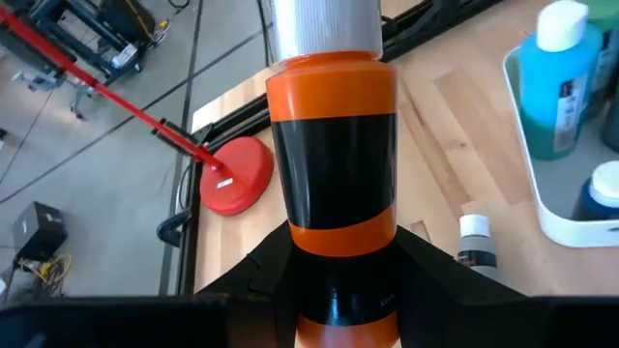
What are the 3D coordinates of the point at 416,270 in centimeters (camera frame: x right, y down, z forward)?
(2.4, 2.2, 7.3)

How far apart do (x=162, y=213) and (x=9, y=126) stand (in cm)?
493.9

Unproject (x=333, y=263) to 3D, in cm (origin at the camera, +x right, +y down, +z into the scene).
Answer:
(0.5, 2.2, 7.9)

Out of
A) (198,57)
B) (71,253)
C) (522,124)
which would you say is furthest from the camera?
(198,57)

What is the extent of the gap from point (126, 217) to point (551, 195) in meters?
2.554

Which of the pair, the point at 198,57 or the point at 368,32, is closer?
the point at 368,32

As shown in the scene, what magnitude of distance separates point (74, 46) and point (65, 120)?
114.1 cm

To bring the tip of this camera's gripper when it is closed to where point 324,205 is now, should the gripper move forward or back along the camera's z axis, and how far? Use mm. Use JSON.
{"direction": "back", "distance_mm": 33}

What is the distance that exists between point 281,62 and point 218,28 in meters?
3.516

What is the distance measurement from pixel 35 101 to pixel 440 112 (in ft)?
21.635

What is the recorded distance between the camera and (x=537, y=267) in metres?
0.290

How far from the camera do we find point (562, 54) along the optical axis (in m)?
0.224

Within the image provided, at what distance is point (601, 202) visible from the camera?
0.219 metres

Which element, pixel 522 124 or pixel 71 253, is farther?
pixel 71 253

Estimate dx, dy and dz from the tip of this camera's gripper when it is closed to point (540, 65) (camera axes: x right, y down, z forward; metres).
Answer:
(0.164, -0.105, 0.128)

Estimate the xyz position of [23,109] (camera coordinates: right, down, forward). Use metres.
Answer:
(-4.704, -1.097, 5.050)

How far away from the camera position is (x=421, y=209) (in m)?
0.372

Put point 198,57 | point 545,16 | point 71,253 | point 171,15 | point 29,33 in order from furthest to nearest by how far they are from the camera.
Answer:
point 171,15, point 198,57, point 71,253, point 29,33, point 545,16

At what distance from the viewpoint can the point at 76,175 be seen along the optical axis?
119.23 inches

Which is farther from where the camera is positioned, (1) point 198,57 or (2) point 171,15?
(2) point 171,15

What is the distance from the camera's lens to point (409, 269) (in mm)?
77

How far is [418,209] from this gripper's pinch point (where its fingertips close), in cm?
29.0

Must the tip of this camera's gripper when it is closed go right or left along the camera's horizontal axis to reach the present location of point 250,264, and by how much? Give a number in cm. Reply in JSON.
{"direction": "left", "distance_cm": 2.4}

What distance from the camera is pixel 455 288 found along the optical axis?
6.1 centimetres

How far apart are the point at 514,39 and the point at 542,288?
32.7cm

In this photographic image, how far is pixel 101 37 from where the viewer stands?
375.9 cm

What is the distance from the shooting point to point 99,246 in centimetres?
226.3
